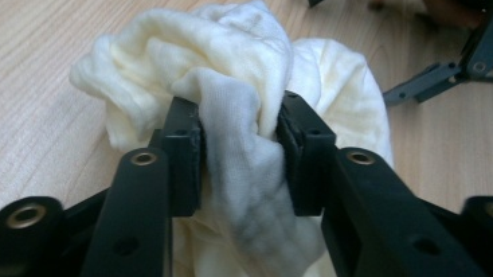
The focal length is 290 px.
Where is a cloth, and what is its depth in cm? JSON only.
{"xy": [214, 55], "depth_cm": 9.3}
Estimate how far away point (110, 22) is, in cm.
15.5
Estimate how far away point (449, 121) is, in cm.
19.8
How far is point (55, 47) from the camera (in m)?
0.139
